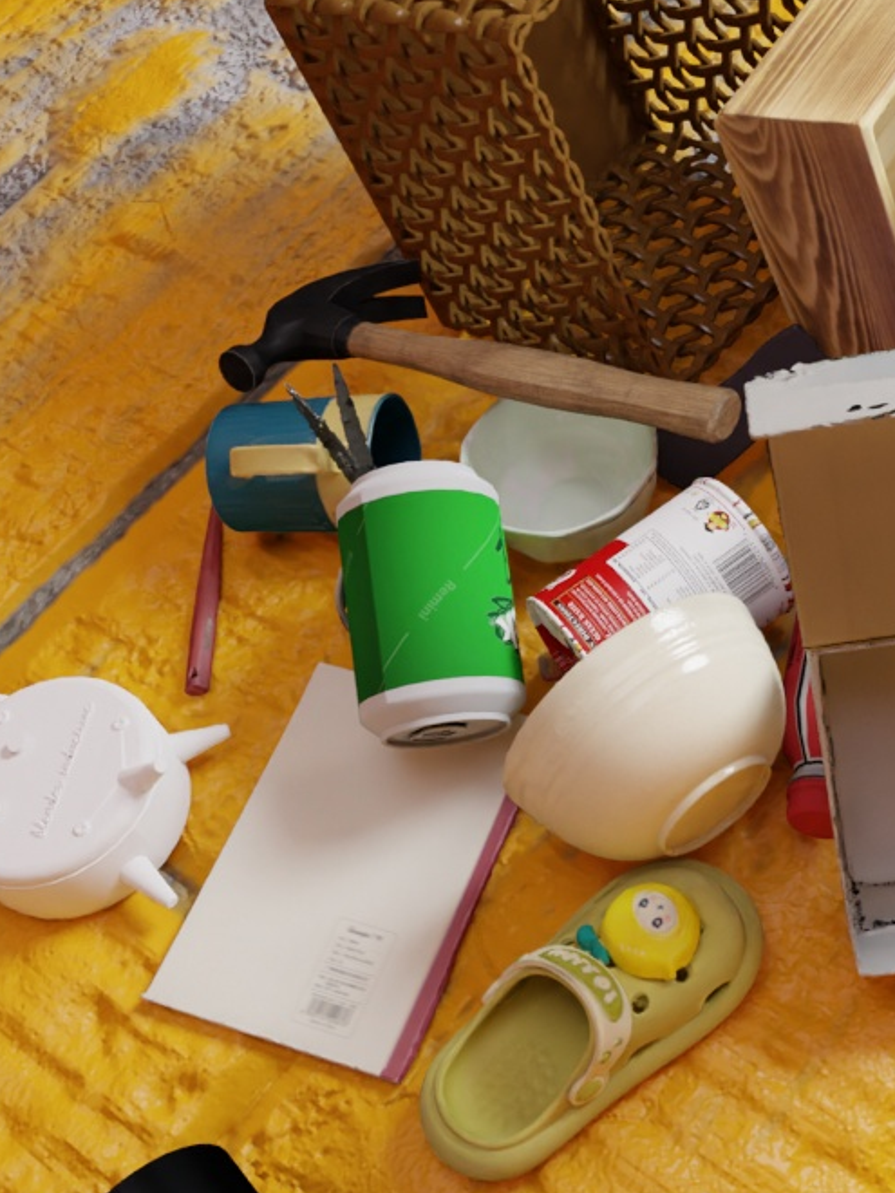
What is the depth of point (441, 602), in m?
0.84
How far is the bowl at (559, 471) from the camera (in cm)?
96.7
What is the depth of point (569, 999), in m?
0.74
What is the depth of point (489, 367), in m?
0.93
